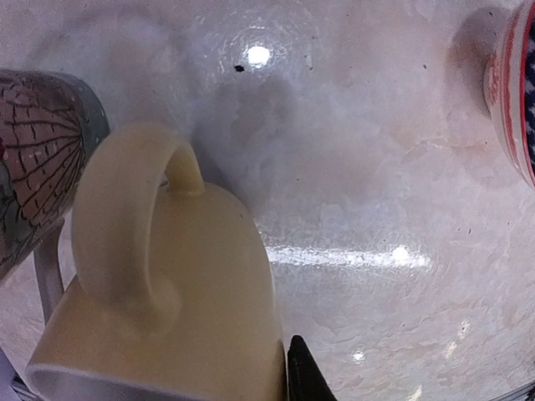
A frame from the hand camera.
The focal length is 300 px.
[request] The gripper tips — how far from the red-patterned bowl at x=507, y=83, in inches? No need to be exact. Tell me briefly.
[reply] Distance from the fingertips to the red-patterned bowl: 5 inches.
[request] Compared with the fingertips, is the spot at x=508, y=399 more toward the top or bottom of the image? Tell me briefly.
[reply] The spot at x=508, y=399 is closer to the bottom edge than the fingertips.
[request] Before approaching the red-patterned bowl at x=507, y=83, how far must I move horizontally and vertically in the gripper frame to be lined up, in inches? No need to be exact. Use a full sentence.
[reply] The gripper should go 4 inches right and 4 inches up.
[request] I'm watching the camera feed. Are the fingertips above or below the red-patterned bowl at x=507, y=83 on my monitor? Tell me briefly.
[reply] The fingertips appear below the red-patterned bowl at x=507, y=83 in the photo.
